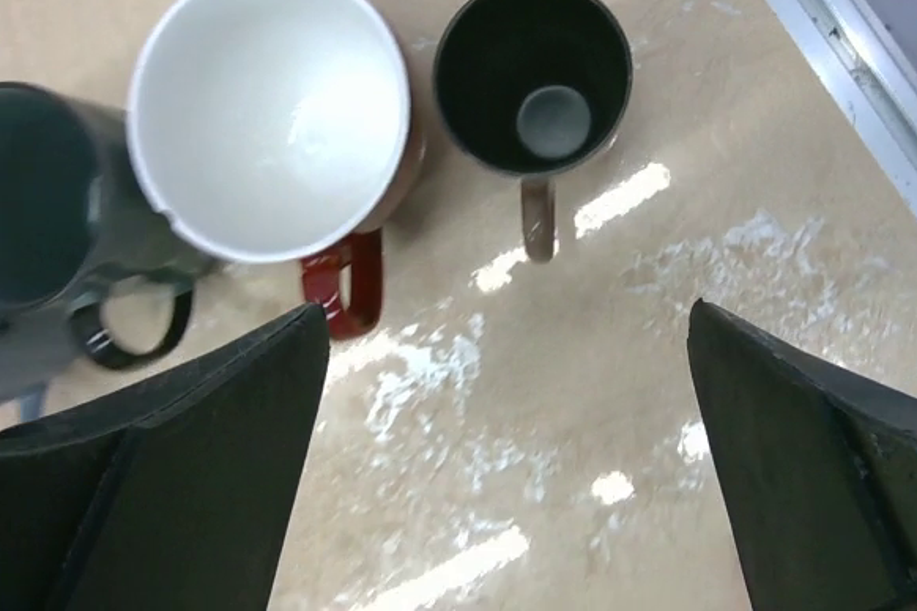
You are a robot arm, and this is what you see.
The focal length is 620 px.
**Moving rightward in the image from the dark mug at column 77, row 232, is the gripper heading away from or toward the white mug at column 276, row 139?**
toward

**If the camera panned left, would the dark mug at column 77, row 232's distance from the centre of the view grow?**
no

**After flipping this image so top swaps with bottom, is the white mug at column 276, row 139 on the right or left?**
left

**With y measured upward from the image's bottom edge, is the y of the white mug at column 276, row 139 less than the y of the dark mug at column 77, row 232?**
no

